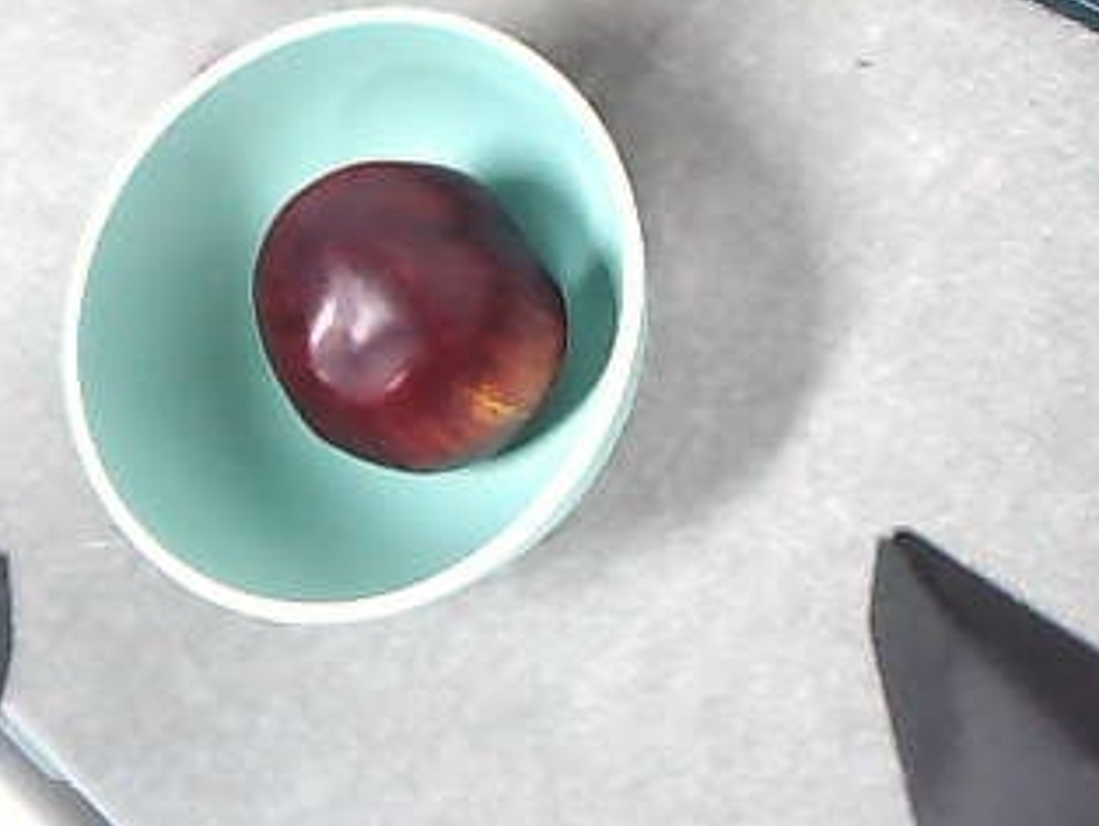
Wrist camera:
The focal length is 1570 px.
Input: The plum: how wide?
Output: 5.3cm
